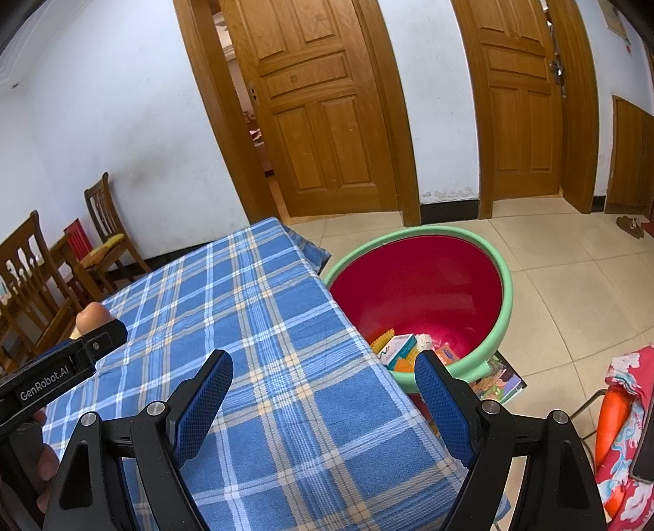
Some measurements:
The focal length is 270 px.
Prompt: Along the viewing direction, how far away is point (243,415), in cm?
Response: 19.6 centimetres from the camera.

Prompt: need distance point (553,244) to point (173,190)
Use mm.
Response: 2243 millimetres or so.

